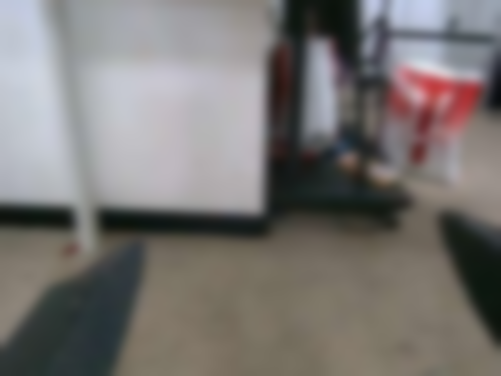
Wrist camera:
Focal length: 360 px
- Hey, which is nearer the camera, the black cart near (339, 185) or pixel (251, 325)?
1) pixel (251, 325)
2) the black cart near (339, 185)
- 1)
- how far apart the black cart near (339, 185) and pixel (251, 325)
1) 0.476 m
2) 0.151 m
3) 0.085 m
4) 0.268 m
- 1)
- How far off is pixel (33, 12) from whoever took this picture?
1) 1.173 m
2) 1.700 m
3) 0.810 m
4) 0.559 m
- 3)
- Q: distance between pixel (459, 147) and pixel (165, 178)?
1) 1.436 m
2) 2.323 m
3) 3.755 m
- 1)
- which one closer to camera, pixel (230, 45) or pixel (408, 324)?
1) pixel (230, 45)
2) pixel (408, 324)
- 2)
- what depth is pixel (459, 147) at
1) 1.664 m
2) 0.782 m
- 1)
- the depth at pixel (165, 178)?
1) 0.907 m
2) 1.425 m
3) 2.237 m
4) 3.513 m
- 1)
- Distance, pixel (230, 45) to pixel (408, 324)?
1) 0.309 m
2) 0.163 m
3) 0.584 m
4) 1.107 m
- 3)
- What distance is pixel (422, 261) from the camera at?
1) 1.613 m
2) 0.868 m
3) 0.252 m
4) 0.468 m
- 2)
